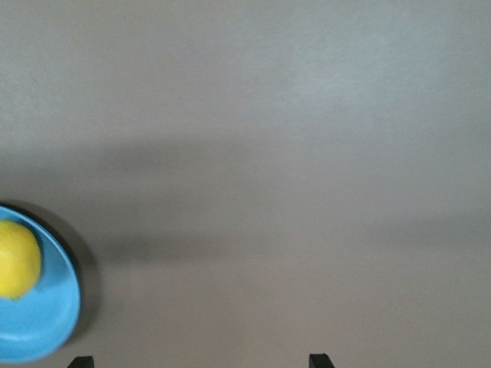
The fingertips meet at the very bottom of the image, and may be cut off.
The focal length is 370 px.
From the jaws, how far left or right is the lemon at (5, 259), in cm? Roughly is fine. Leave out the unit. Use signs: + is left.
+21

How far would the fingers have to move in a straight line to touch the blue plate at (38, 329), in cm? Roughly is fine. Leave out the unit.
35

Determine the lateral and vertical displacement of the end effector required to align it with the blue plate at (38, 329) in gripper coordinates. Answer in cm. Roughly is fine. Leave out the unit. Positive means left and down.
(+21, +9)

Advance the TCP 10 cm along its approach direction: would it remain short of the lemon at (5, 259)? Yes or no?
Yes.

